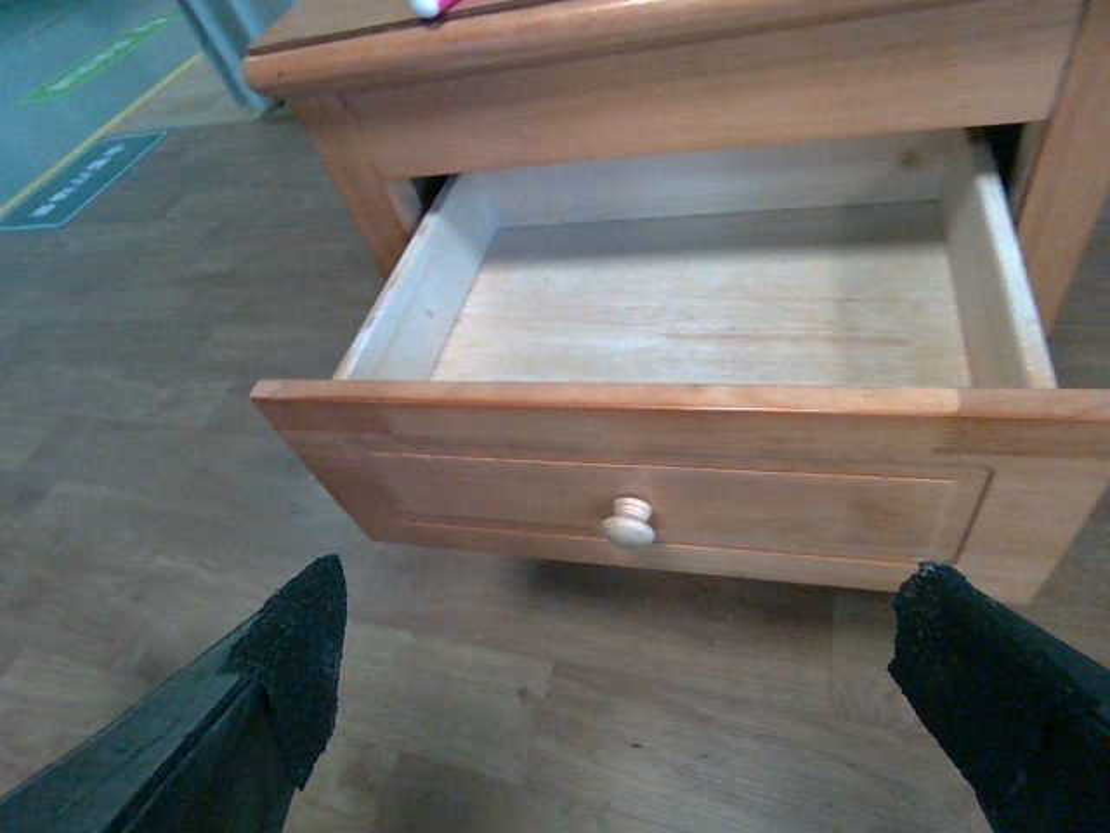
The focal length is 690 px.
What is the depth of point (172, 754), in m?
0.063
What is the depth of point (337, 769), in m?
0.634
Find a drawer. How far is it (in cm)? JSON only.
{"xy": [772, 346], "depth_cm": 42.3}
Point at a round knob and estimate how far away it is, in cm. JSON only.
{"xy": [630, 530], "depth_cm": 32.1}
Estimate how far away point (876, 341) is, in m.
0.406
